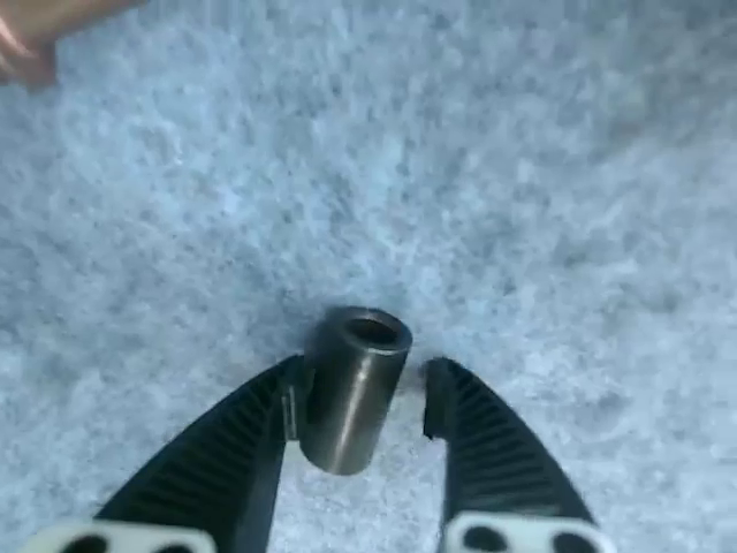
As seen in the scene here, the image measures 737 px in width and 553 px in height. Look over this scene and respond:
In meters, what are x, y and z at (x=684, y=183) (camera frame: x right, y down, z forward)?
(0.063, -0.019, 0.107)

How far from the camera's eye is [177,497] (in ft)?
0.274

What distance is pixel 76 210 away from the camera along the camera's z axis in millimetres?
111

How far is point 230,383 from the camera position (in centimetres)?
13.1

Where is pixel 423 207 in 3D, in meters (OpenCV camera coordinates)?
(0.010, -0.015, 0.110)

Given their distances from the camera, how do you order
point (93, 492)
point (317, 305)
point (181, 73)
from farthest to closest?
point (93, 492), point (317, 305), point (181, 73)

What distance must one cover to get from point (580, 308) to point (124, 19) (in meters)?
0.110

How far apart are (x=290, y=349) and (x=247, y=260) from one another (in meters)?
0.025

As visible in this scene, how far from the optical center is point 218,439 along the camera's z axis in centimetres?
9.6

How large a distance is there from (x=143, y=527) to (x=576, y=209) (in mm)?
98

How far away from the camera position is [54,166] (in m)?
0.107

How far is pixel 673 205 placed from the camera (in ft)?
0.357

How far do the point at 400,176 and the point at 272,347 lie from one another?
5.2 cm

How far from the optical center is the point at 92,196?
0.110 metres

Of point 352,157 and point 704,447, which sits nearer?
point 352,157

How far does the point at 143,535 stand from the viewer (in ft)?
0.250

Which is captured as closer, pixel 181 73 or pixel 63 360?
pixel 181 73

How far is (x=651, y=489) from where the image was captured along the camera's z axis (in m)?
0.140

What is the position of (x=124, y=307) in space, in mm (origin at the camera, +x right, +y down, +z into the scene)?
(-59, 7, 121)

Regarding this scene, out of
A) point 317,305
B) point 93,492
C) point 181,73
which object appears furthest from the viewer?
point 93,492

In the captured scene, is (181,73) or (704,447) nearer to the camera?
(181,73)

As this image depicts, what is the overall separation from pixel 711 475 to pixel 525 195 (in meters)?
0.095

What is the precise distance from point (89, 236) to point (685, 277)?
0.131m
